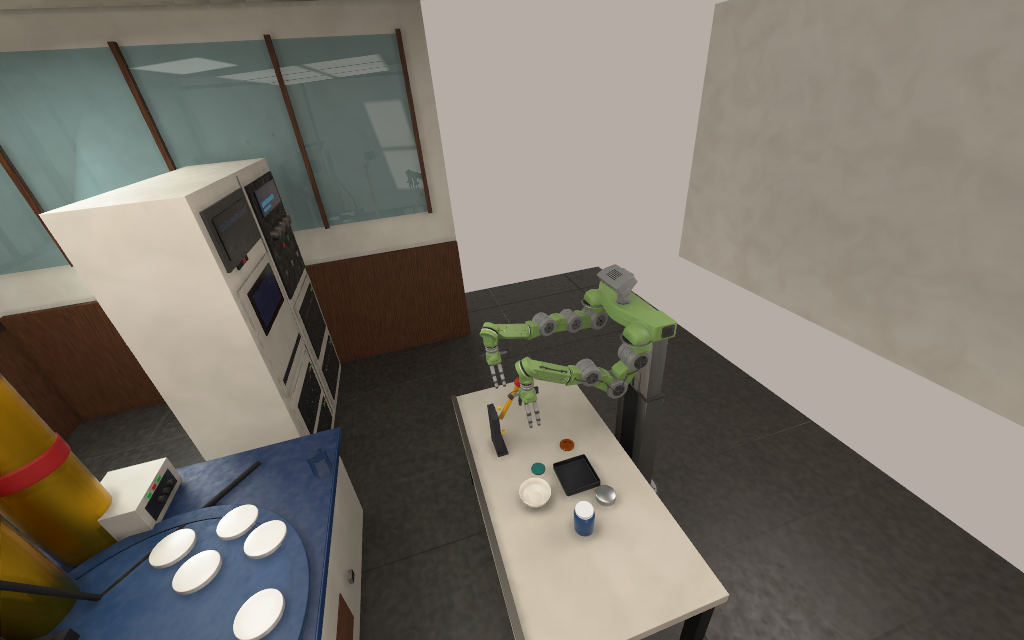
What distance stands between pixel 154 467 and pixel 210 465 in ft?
0.820

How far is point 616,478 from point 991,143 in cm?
366.8

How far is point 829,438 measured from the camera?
2.995 m

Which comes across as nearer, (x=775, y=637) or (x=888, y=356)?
(x=775, y=637)

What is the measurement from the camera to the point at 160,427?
12.047ft

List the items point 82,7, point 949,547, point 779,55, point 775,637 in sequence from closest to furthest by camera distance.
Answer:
1. point 775,637
2. point 949,547
3. point 82,7
4. point 779,55

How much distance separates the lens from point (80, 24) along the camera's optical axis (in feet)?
8.846

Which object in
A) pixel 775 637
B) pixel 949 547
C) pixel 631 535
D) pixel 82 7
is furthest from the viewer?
pixel 82 7

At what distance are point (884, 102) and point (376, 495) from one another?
5.235 meters

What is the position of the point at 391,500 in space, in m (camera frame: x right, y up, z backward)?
(-0.864, -1.295, -2.812)

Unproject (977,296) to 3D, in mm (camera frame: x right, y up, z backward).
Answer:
(3614, 182, -3044)

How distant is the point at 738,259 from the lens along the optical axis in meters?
5.172

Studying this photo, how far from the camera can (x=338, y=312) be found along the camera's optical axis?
410.0cm

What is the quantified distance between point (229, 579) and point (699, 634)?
196.2 cm

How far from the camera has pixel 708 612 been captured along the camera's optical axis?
5.056ft

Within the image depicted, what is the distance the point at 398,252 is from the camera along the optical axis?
157.35 inches

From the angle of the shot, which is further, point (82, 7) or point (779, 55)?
point (779, 55)

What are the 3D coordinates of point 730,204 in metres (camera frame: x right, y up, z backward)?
(2.847, 1.505, -5.109)

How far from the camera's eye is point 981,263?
298.4 centimetres

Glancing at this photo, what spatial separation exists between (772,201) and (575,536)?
14.974ft

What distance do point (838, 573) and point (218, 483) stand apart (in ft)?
11.247

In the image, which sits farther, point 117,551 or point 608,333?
point 608,333

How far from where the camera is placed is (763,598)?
211.8cm
